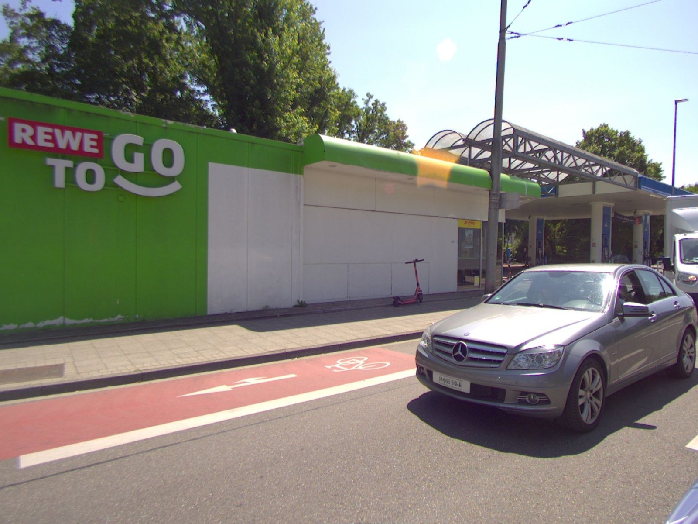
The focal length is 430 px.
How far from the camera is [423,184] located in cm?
1320

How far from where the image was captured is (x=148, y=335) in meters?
7.44

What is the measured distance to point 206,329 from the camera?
26.4 feet

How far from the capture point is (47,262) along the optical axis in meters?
7.58

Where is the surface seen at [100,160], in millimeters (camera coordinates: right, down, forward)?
(-4420, -1743, 7947)

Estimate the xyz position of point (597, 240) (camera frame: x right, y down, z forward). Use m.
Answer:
(16.45, -1.37, 27.82)

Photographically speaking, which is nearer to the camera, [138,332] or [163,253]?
[138,332]

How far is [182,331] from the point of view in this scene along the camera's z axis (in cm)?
777

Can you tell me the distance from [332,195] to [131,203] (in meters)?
4.72

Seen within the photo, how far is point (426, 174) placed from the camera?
459 inches

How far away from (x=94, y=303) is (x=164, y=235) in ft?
5.46

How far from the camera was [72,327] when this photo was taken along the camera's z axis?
7.70 metres

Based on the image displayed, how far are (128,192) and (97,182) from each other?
0.54 meters

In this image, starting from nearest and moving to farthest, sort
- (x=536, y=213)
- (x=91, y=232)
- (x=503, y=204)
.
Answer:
(x=91, y=232), (x=503, y=204), (x=536, y=213)

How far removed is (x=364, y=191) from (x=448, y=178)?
2.47 m

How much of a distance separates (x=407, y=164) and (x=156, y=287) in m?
6.53

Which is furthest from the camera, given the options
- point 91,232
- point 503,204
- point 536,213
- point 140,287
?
point 536,213

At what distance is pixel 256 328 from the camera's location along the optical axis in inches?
321

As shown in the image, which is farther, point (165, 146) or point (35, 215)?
point (165, 146)

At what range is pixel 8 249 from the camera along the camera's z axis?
725 cm

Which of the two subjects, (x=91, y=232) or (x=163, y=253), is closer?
(x=91, y=232)

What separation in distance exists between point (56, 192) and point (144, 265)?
181 cm

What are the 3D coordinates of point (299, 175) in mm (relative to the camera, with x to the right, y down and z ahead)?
(-1170, -1993, 10374)
